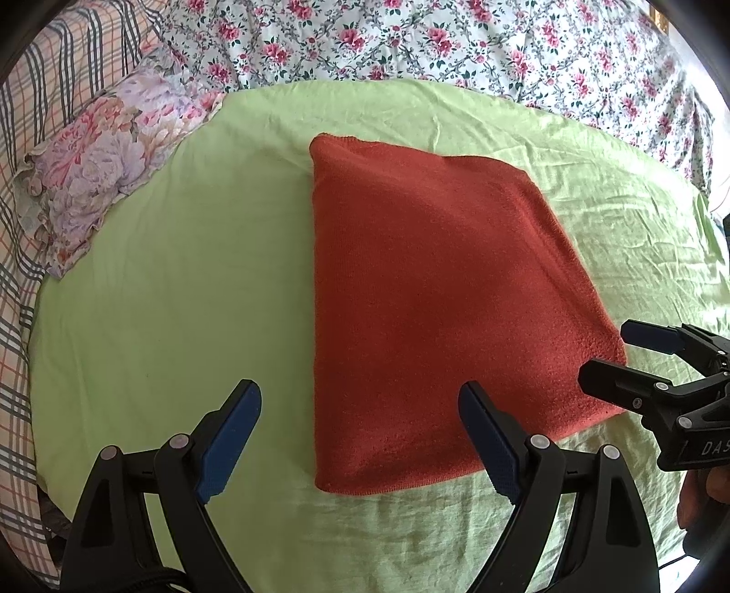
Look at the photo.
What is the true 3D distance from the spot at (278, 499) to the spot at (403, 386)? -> Around 0.105 meters
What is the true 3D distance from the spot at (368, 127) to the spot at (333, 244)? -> Around 0.252 meters
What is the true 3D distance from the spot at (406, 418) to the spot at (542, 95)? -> Around 0.565 meters
